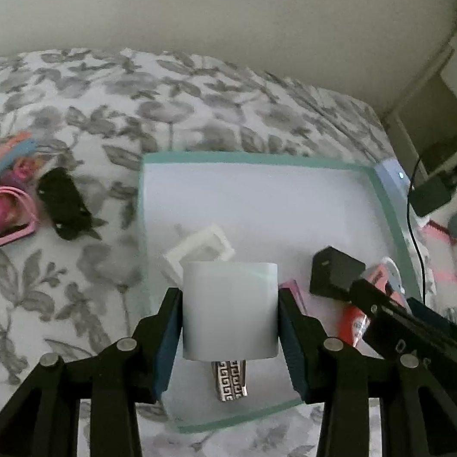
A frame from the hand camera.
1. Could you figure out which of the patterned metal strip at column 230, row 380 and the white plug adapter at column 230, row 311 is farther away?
The patterned metal strip
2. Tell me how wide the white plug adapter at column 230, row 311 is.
0.040 m
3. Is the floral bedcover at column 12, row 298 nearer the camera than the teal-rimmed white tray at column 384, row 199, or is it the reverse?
The floral bedcover
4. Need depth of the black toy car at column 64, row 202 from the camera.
0.197 m
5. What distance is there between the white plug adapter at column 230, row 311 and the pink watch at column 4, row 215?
0.221 m
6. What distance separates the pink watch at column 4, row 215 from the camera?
0.177 m
